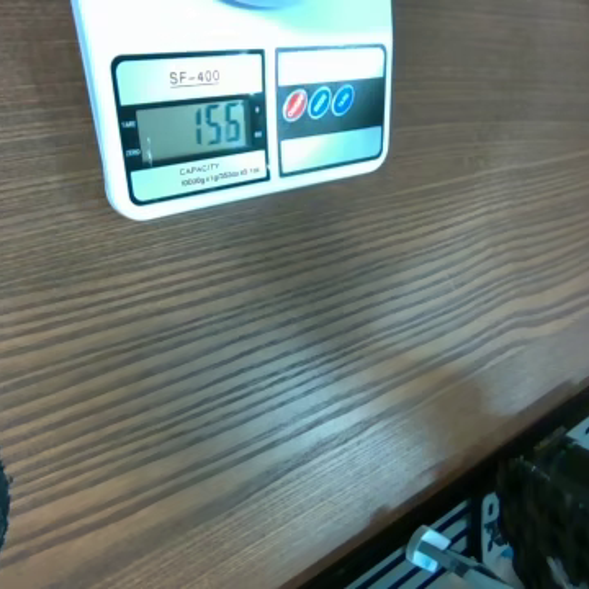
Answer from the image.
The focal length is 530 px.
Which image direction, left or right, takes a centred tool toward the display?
Left.
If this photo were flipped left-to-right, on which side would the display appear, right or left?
Right.
